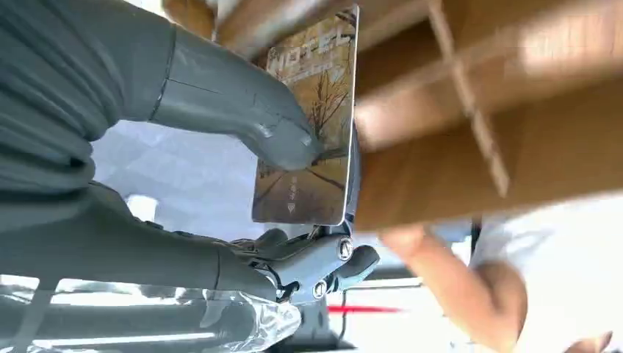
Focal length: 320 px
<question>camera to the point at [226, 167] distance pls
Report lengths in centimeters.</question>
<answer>217 centimeters</answer>
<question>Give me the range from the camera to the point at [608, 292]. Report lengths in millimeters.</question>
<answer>634 millimeters</answer>
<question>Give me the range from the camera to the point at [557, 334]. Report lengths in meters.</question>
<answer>0.64 meters</answer>
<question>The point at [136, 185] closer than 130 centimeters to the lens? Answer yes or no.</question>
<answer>no</answer>
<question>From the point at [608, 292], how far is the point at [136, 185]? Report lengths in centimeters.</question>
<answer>276 centimeters</answer>
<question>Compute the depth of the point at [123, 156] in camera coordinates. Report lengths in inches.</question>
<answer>82 inches</answer>
